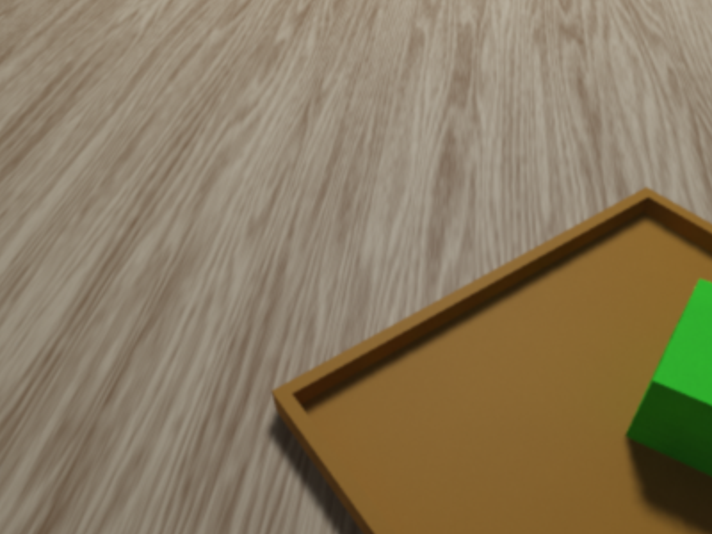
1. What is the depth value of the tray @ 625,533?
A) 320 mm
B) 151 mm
B) 151 mm
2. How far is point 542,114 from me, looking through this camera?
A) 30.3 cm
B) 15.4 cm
A) 30.3 cm
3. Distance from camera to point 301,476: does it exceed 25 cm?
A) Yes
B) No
B) No
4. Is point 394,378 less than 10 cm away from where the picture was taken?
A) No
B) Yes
A) No
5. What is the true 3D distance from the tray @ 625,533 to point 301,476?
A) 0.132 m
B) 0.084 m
B) 0.084 m
